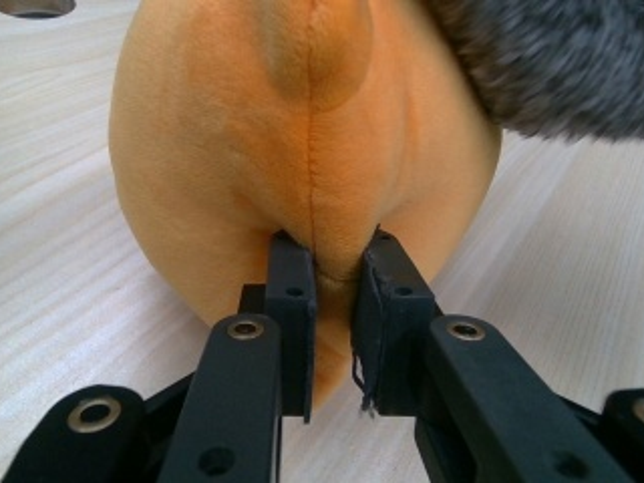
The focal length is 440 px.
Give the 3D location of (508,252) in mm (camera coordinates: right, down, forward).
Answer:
(91, 5, 221)

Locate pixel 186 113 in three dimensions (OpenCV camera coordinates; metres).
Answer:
(-0.026, -0.024, 0.081)

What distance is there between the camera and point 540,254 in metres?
0.226

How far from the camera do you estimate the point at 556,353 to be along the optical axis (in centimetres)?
18.7

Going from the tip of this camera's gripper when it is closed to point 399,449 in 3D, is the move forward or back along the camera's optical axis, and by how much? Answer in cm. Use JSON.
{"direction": "forward", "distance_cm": 3.1}

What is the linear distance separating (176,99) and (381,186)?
4.2cm

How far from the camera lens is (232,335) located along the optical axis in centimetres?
6.8

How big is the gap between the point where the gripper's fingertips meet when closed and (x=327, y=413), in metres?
0.059

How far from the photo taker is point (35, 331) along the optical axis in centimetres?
13.8

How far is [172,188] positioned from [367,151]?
1.62 inches

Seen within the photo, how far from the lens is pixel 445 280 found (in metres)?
0.199

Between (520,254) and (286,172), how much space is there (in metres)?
0.178

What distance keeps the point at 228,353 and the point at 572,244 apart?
227 mm

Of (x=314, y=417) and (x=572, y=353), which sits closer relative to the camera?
(x=314, y=417)

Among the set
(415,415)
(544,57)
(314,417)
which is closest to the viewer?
(415,415)

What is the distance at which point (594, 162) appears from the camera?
302 millimetres

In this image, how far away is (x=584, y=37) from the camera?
0.111 m

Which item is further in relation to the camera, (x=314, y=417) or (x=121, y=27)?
(x=121, y=27)

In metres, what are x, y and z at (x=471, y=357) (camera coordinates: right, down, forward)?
(0.022, 0.017, 0.065)

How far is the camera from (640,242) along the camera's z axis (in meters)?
0.253

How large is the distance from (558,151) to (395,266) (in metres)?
0.267

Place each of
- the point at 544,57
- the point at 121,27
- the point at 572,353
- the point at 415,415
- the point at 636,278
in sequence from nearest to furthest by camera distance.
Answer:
the point at 415,415 < the point at 544,57 < the point at 572,353 < the point at 636,278 < the point at 121,27

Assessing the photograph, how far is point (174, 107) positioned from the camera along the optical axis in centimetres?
8.0

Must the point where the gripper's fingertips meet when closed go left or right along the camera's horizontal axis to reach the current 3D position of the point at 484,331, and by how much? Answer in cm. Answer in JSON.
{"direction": "right", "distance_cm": 2.4}

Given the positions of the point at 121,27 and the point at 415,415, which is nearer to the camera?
the point at 415,415

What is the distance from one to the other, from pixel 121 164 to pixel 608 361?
202 mm

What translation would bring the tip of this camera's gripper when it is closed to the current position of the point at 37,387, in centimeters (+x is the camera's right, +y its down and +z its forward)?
(-8.9, 3.7, 1.4)
